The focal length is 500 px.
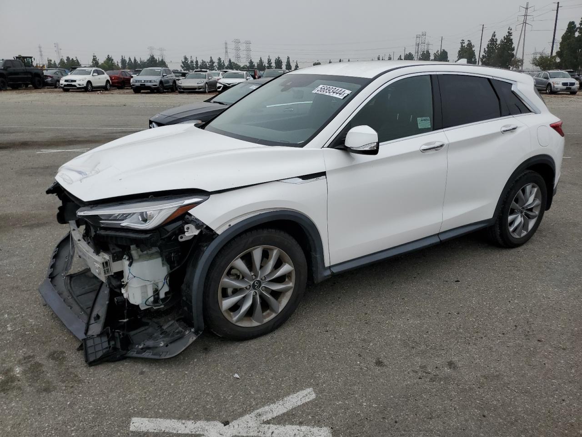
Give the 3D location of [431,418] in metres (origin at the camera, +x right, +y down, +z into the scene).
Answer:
(0.75, 1.06, 2.62)

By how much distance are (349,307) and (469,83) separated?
2.24 metres

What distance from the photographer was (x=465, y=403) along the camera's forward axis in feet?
9.00

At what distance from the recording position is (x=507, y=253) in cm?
481

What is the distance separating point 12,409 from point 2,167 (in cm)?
667

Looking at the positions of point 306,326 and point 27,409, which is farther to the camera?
point 306,326

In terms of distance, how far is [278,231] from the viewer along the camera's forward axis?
3.23 meters

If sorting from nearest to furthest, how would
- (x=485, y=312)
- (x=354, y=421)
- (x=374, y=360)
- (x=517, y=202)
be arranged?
1. (x=354, y=421)
2. (x=374, y=360)
3. (x=485, y=312)
4. (x=517, y=202)

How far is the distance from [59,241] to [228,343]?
2.32 m

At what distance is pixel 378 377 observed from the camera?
2965 millimetres

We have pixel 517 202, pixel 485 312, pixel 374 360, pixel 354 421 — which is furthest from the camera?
pixel 517 202

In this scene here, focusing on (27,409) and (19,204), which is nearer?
(27,409)

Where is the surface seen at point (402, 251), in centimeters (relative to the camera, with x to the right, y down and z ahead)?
(87, 26, 387)

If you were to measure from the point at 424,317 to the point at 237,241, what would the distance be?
157 centimetres

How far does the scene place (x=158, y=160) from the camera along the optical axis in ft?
10.5

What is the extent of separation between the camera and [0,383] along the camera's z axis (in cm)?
285

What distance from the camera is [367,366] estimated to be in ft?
10.1

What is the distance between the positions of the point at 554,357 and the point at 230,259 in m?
2.16

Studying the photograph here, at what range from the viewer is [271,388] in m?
2.87

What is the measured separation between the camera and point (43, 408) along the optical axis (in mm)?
2668

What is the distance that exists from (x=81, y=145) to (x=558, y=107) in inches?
773

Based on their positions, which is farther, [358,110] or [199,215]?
[358,110]

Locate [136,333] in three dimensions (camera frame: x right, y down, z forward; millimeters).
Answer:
(-988, 735, 3158)
